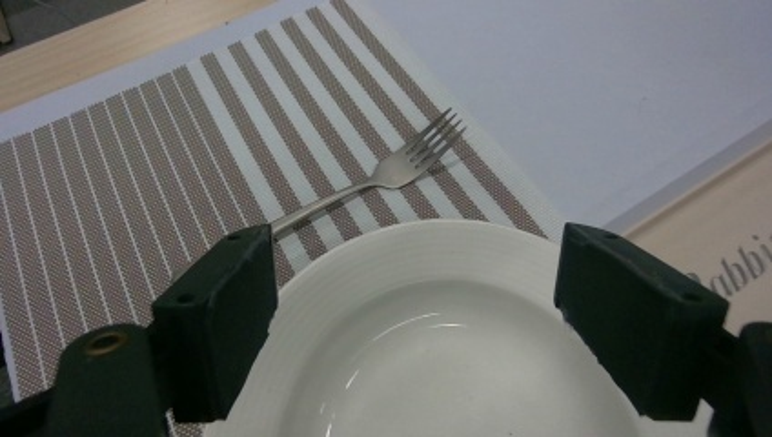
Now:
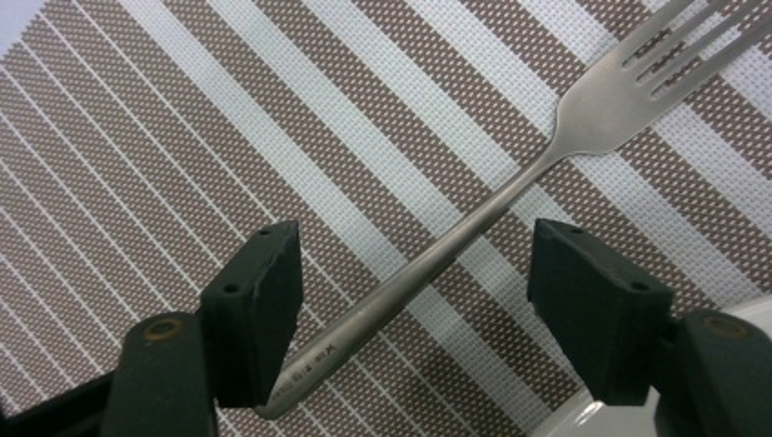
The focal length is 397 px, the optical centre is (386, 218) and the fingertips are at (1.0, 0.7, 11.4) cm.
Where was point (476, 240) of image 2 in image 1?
[324, 215]
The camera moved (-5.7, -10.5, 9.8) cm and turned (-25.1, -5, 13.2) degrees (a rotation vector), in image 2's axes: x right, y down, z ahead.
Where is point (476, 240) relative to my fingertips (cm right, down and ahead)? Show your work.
Same point in image 1: (324, 215)
Lens distortion: small
Corrected for the turn = (324, 215) rotated by (25.1, 5, -13.2) degrees = (335, 43)
Parallax in y = 43 - 240 = -197 px
Pixels from centre = 43 - 218 = -175 px
Depth = (focal length * move down - pixels from centre * move ahead) / parallax = (397 * (-10.5) - (-175) * 9.8) / (-197) = (-4168.5 - (-1715)) / (-197) = -2453.5 / (-197) = 12.5 cm
Right of the camera = (x - centre x) * depth / focal length = (476 - 386) * 12.5 / 397 = 2.8 cm
Down from the camera = (y - centre y) * depth / focal length = (240 - 218) * 12.5 / 397 = 0.7 cm
From the fingertips = (right, down, depth) - fingertips = (2.8, 0.7, 12.5) - (1.0, 0.7, 11.4) = (1.8, 0.0, 1.1) cm
Between the fingers? maybe
